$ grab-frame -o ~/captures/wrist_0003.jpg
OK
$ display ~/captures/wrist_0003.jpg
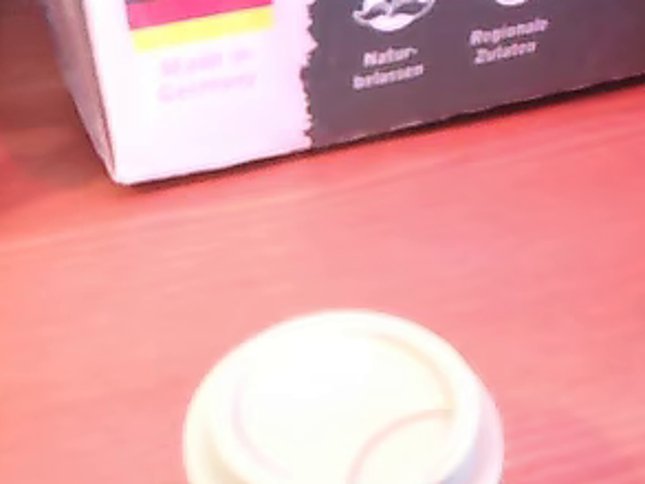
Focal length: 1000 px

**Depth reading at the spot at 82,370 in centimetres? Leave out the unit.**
17.0

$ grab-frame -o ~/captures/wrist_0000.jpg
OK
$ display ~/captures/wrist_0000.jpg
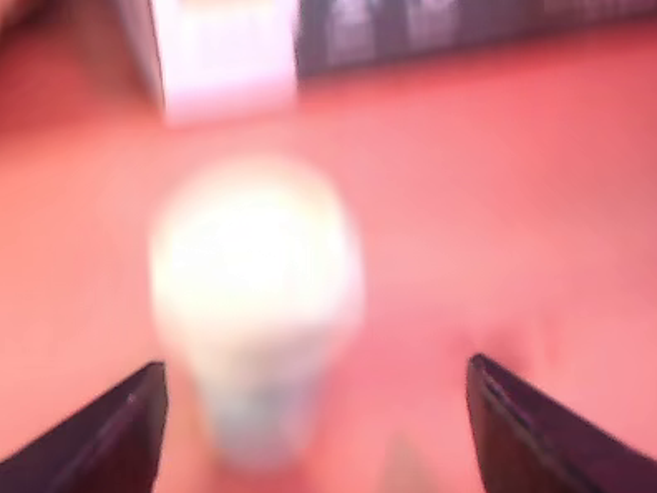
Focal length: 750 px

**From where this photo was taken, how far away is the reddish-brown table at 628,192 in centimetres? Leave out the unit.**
20.6

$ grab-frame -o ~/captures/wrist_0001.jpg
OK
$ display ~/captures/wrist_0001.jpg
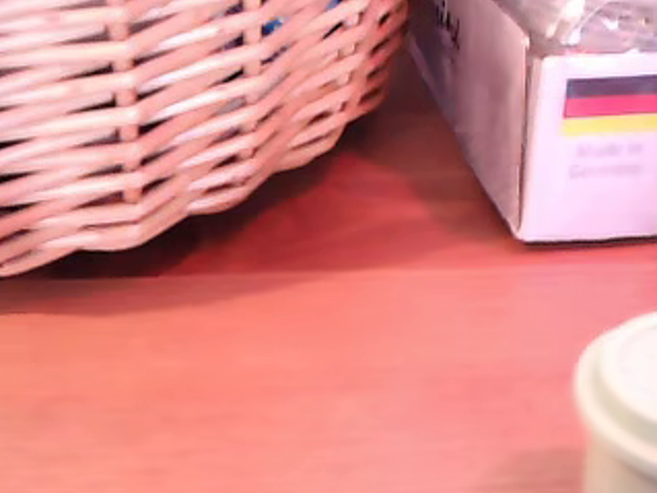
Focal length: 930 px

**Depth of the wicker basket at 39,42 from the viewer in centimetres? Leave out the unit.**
18.9

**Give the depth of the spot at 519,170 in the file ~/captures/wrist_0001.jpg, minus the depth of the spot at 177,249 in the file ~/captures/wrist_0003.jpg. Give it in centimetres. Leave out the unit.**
4.2

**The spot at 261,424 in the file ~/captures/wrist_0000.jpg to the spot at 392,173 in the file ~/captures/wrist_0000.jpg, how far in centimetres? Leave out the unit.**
8.4

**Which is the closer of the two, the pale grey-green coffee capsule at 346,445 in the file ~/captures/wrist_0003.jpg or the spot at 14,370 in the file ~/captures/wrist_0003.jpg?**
pale grey-green coffee capsule at 346,445 in the file ~/captures/wrist_0003.jpg

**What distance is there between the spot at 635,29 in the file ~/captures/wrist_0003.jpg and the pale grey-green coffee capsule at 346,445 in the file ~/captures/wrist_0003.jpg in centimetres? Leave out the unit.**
15.3

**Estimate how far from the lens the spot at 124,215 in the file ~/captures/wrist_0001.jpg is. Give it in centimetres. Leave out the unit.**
21.6

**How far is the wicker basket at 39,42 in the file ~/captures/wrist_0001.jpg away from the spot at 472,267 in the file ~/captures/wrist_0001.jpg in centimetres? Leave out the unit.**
11.5

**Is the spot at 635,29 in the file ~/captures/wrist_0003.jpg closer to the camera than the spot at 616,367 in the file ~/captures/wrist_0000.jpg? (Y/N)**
N.

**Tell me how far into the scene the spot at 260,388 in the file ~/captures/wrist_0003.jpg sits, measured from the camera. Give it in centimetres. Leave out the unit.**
10.2

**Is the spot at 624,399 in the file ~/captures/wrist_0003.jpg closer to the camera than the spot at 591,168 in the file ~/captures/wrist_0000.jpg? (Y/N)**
Y.

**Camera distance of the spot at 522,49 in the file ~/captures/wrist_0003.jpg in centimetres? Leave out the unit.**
21.1

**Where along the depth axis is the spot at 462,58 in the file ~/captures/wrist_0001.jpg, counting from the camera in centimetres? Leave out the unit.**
27.2

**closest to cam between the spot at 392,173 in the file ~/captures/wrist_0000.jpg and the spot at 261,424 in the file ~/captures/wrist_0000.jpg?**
spot at 261,424 in the file ~/captures/wrist_0000.jpg

